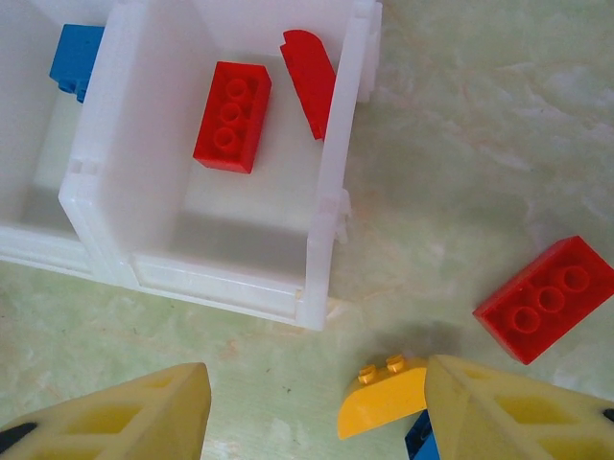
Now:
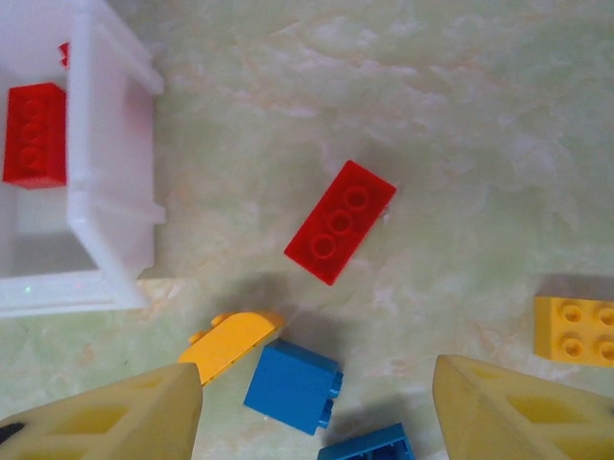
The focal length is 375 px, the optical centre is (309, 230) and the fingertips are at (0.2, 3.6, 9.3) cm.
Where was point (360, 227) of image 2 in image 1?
[572, 311]
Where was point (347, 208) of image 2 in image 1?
[561, 287]
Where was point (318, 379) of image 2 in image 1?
out of view
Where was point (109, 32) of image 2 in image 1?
[375, 40]
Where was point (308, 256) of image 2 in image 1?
[505, 325]
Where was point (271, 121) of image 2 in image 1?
[477, 162]
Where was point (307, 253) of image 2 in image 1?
[504, 321]
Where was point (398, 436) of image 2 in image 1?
out of view
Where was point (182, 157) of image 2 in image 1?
[373, 175]
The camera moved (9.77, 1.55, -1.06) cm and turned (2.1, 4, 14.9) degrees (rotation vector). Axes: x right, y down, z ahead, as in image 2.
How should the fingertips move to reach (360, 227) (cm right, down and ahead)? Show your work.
Same point in image 1: (572, 311)
Lens distortion: small
Without the rotation = (572, 311) rotated by (-2.1, -4, -14.9) degrees = (549, 257)
Parallax in x = 549 - 360 = 189 px
Pixels from centre = 549 - 309 = 240 px
Depth = (focal length × move right - pixels from centre × move ahead) / parallax = (375 × 9.77 - 240 × (-1.06)) / 189 = (3663.75 - (-254.4)) / 189 = 3918.15 / 189 = 20.7 cm
Right of the camera = (x - centre x) × depth / focal length = (360 - 309) × 20.7 / 375 = 2.8 cm
Down from the camera = (y - centre y) × depth / focal length = (227 - 230) × 20.7 / 375 = -0.2 cm
Offset = (right, down, depth) - fingertips = (2.8, -0.2, 20.7) - (0.2, 3.6, 9.3) = (2.6, -3.8, 11.4) cm
Between the fingers? no
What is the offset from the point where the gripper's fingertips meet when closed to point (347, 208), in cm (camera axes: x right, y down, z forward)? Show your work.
Same point in image 1: (561, 287)
Lens distortion: small
Without the rotation = (561, 287) rotated by (-2.1, -4, -14.9) degrees = (533, 237)
Parallax in x = 533 - 347 = 186 px
Pixels from centre = 533 - 309 = 224 px
Depth = (focal length × move right - pixels from centre × move ahead) / parallax = (375 × 9.77 - 224 × (-1.06)) / 186 = (3663.75 - (-237.44)) / 186 = 3901.19 / 186 = 21.0 cm
Right of the camera = (x - centre x) × depth / focal length = (347 - 309) × 21.0 / 375 = 2.1 cm
Down from the camera = (y - centre y) × depth / focal length = (208 - 230) × 21.0 / 375 = -1.2 cm
Offset = (right, down, depth) - fingertips = (2.1, -1.2, 21.0) - (0.2, 3.6, 9.3) = (1.9, -4.8, 11.7) cm
Between the fingers? no
